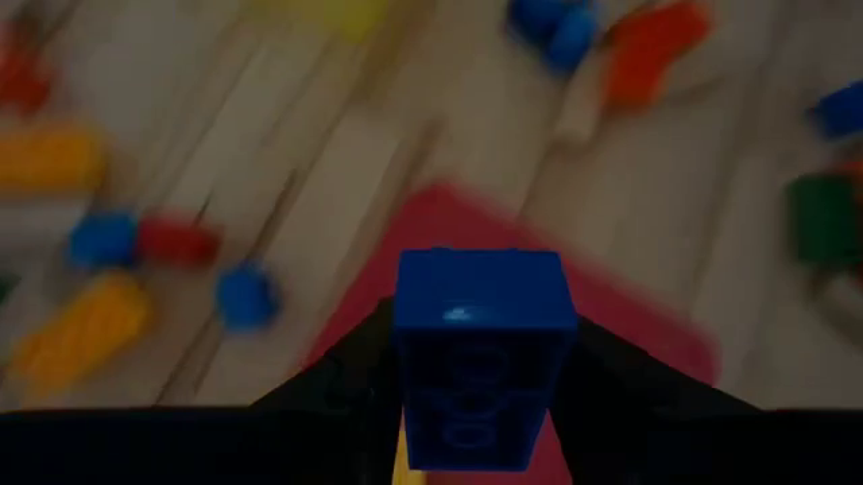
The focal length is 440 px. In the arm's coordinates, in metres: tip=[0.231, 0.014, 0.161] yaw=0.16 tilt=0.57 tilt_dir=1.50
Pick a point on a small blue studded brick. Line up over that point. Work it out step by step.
Small blue studded brick: at (482, 342)
Where the gripper would land: (474, 322)
Offset right in the image: about -0.005 m
Offset up in the image: about -0.005 m
Image right, in the arm's axes = (cos(yaw), sin(yaw)) = (cos(0.16), sin(0.16)) = (0.987, 0.159)
Image up, in the arm's axes = (-sin(yaw), cos(yaw)) = (-0.159, 0.987)
Move = offset right * image right + offset up * image up = -0.005 * (0.987, 0.159) + (-0.005) * (-0.159, 0.987) = (-0.004, -0.006) m
Goal = tip + move = (0.231, 0.014) + (-0.004, -0.006) = (0.227, 0.008) m
Distance to move = sqrt((-0.004)^2 + (-0.006)^2) = 0.007 m
Already lined up (within 0.02 m)? 0.007 < 0.02, so yes
